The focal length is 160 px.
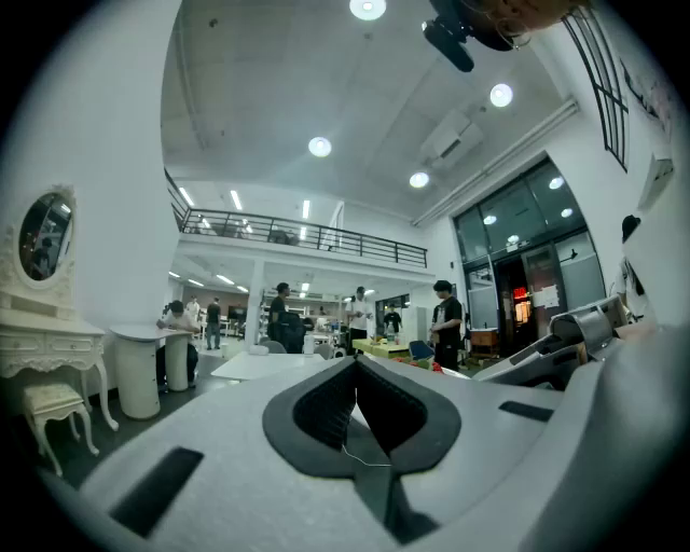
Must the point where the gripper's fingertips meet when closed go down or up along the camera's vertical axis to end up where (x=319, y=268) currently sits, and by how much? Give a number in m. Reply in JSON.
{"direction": "up", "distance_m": 0.267}

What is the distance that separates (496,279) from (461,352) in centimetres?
228.2

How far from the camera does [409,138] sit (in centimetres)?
360.1

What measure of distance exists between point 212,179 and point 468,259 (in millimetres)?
9147

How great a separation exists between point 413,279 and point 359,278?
184.7cm

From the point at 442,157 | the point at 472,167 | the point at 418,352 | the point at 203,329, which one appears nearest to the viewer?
the point at 418,352

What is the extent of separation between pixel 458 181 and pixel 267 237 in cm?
637.0

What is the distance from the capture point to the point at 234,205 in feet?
19.256

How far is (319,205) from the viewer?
20.457 ft

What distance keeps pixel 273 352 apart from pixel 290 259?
281.0 cm

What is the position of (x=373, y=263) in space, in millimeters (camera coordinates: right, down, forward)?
(722, -395, 4800)

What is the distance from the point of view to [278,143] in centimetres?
363.3

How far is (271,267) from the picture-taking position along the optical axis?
4296mm

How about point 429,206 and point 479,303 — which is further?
point 429,206

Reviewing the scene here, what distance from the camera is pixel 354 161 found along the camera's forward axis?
4.382 metres

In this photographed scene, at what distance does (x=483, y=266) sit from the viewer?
4259 mm

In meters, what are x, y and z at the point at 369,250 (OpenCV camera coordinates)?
(0.656, -0.862, 5.287)

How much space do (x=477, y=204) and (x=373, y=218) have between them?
3.695m

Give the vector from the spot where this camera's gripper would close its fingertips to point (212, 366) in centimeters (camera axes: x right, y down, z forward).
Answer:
(-321.8, 205.2, 278.8)

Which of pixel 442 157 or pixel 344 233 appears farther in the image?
pixel 344 233

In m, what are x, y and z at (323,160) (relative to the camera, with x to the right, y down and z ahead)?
(-0.765, -3.538, 4.295)

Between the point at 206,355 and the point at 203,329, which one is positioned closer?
the point at 206,355

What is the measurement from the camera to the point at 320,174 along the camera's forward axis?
186.10 inches

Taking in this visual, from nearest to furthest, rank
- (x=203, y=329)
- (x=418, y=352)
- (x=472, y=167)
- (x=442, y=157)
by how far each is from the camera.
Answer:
(x=418, y=352) → (x=442, y=157) → (x=472, y=167) → (x=203, y=329)

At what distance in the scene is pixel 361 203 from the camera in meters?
5.606

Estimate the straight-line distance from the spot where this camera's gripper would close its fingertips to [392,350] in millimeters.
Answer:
2044

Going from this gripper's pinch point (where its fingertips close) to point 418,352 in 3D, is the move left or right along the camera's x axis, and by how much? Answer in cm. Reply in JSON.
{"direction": "right", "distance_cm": 89.7}
